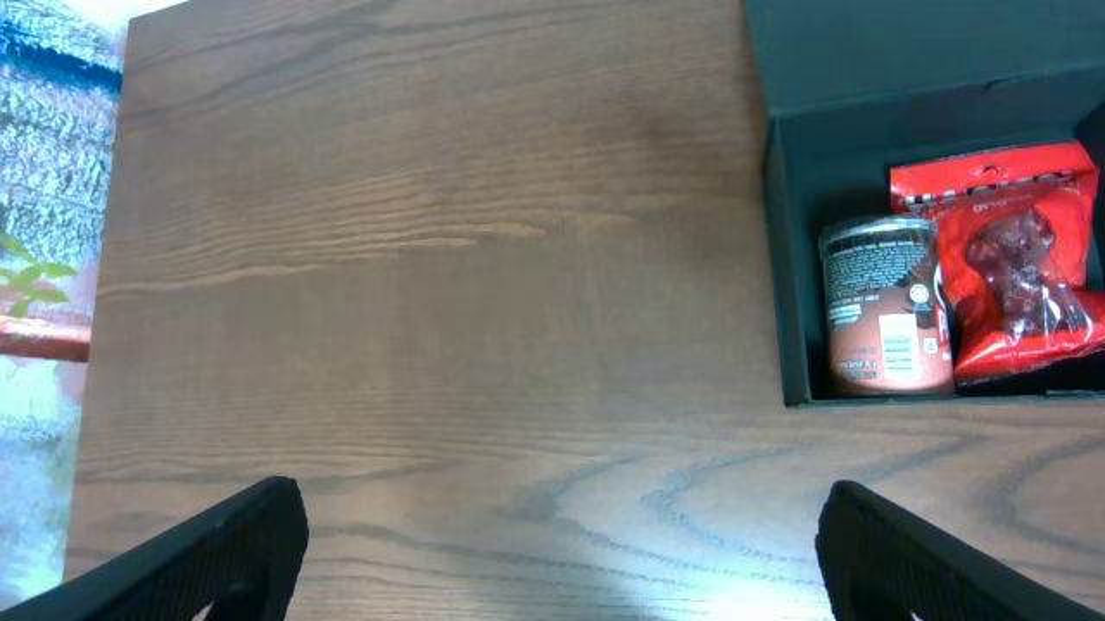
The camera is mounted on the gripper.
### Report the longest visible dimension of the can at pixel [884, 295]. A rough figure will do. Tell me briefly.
I'd say 100 mm.

